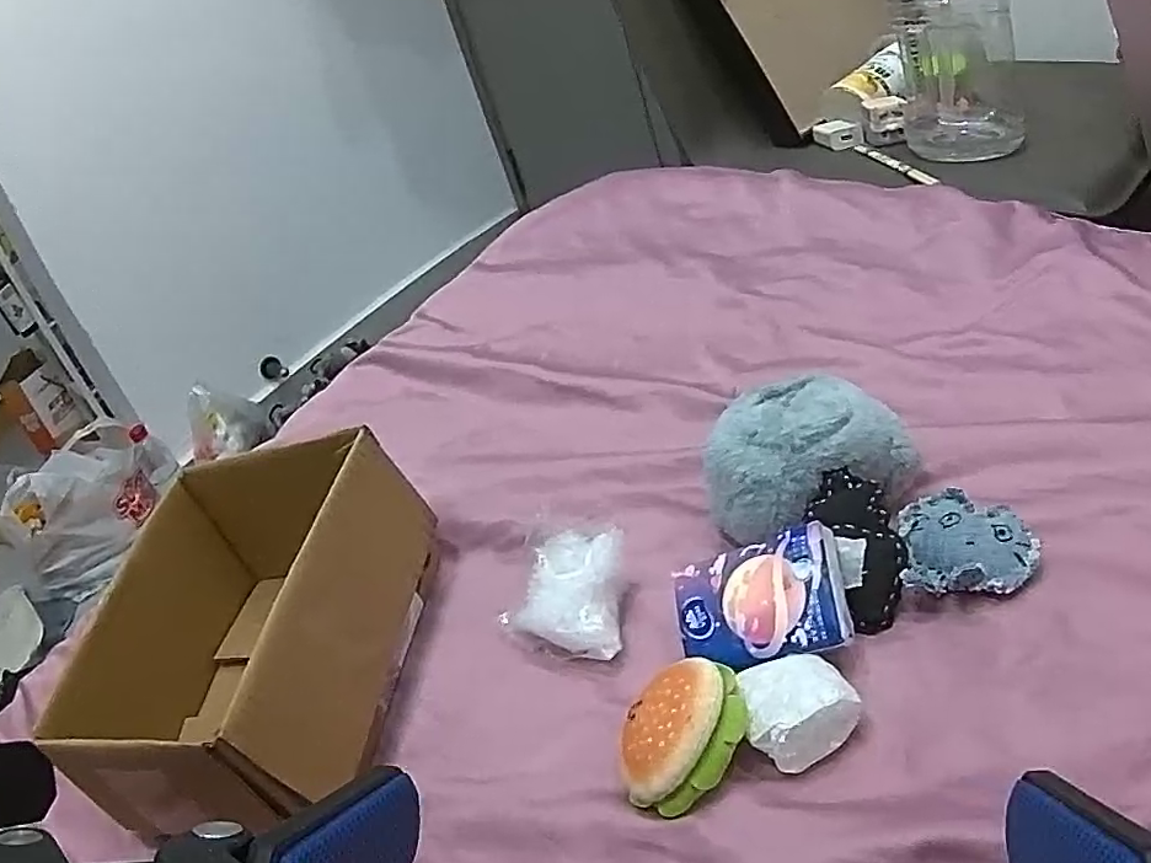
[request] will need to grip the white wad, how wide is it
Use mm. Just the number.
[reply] 45
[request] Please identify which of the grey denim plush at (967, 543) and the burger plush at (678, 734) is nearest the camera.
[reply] burger plush
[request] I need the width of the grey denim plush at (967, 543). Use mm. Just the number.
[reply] 65
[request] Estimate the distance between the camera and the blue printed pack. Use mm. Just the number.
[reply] 381
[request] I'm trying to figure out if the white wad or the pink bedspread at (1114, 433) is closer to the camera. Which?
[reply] white wad
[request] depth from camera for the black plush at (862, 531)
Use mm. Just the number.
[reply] 401
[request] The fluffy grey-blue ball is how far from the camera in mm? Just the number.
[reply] 404
